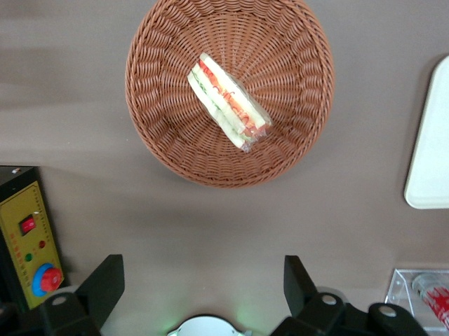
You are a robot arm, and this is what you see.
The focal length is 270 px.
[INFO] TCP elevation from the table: 31.9 centimeters
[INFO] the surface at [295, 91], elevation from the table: 1.5 centimeters
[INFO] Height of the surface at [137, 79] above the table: 4.8 centimeters
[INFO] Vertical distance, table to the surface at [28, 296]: 10.6 centimeters
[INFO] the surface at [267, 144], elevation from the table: 1.7 centimeters
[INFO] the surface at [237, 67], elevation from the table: 1.8 centimeters
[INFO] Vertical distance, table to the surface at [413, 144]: 0.0 centimeters
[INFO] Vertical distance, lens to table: 45.0 centimeters
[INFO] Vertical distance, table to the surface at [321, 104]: 5.9 centimeters
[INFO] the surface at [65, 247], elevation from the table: 0.0 centimeters
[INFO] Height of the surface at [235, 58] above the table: 1.7 centimeters
